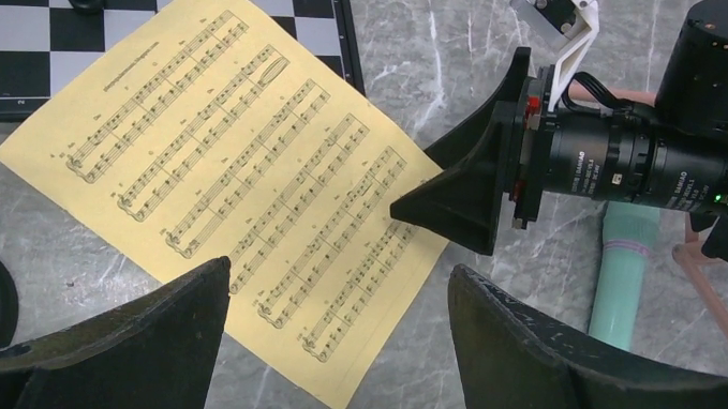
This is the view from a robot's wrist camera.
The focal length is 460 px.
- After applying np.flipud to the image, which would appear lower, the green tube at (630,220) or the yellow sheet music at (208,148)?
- The yellow sheet music
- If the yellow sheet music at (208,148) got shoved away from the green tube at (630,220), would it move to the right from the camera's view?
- No
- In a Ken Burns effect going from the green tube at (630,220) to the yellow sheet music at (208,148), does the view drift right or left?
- Left
